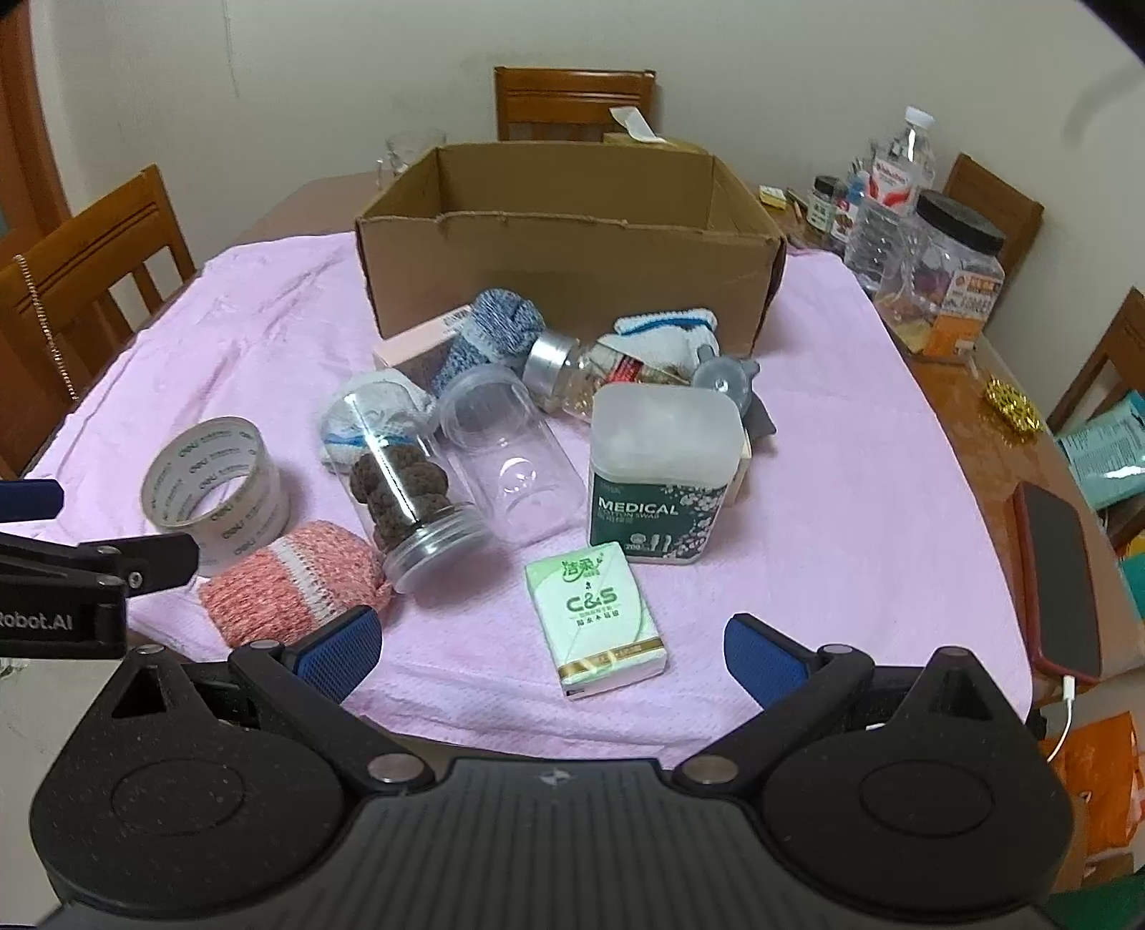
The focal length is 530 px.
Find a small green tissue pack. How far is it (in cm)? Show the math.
Location: (597, 619)
Edge pixels: (545, 636), (646, 601)
Span in pixels = sqrt((646 - 545)^2 + (636 - 601)^2) = 107 px
True span ≈ 4.7 cm
Distance from the camera = focal length * true span / span in pixels = 530 * 4.7 / 107 = 23.3 cm
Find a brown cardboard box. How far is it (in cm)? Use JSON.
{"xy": [564, 275], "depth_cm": 33.8}
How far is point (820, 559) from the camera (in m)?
0.267
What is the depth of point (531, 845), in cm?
4.4
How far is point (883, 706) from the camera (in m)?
0.077
